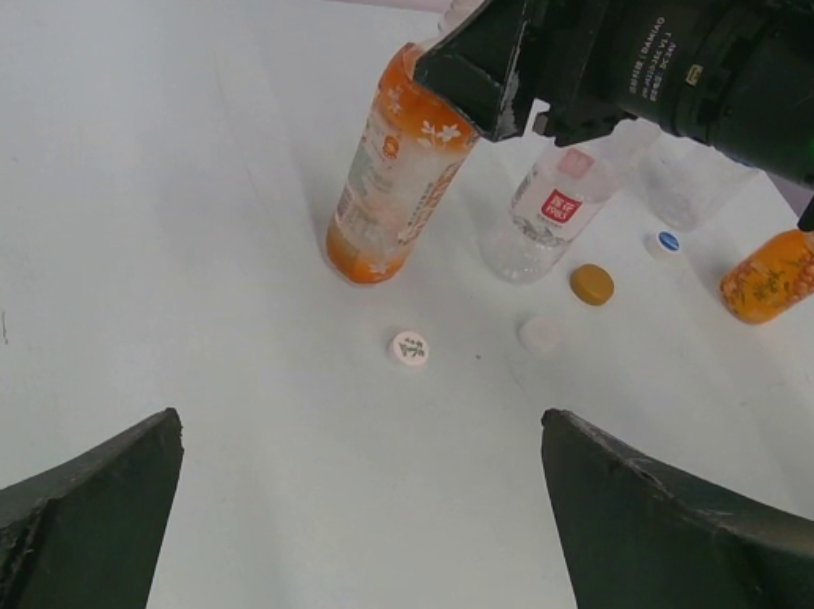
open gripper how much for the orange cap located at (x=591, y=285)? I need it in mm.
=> 40 millimeters.
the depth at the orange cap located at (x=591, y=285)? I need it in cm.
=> 55.7 centimeters.
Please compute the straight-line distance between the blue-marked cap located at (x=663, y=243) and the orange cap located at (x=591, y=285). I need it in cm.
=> 12.4 centimeters.
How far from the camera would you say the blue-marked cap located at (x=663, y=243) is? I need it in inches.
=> 24.3 inches.
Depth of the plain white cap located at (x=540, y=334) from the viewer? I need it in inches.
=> 20.2 inches.
